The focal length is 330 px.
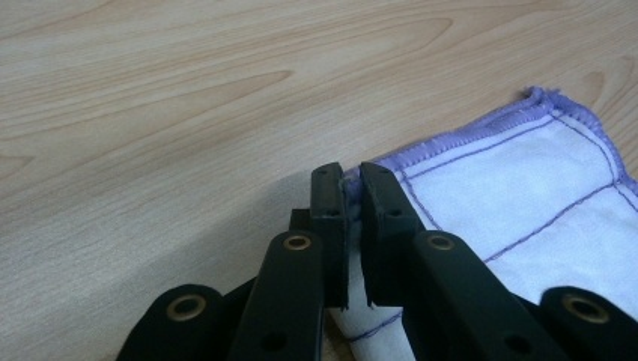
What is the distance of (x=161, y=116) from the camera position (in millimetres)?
114

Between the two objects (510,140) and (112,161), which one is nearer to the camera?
(112,161)

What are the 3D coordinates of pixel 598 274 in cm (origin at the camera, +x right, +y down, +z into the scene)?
(8.9, 3.0, 10.3)

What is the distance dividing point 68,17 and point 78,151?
2.32 inches

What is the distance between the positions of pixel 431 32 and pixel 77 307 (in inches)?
7.11

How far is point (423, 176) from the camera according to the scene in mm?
108

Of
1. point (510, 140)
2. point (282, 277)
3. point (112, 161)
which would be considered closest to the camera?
point (282, 277)

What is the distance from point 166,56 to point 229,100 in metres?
0.031

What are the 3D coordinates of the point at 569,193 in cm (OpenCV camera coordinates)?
(9.3, 0.5, 12.1)

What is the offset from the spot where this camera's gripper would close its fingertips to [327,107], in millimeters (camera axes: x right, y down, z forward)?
(-7, -31, 20)

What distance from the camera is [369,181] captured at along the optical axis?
0.293 ft

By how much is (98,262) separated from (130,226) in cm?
1.2

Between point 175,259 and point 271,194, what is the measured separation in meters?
0.035

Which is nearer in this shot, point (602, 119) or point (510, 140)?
point (510, 140)

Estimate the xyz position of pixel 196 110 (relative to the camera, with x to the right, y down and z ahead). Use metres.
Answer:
(-0.044, -0.025, 0.118)

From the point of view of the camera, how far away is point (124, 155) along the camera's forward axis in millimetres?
106

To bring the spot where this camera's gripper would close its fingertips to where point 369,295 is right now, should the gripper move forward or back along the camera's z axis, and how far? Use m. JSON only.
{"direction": "back", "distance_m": 0.030}

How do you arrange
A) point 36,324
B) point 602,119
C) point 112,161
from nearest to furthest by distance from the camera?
point 36,324 → point 112,161 → point 602,119

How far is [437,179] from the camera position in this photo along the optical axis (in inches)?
4.29

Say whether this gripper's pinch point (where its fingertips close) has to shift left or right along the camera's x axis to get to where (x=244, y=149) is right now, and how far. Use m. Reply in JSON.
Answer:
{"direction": "left", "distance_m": 0.036}

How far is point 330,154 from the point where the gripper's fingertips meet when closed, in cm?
1.7

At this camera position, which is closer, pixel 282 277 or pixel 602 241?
pixel 282 277

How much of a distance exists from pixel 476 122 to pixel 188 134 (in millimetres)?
118

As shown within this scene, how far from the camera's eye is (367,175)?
93 mm

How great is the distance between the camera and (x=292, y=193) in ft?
0.370

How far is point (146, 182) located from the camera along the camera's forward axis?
104mm

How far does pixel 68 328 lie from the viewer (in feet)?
0.276
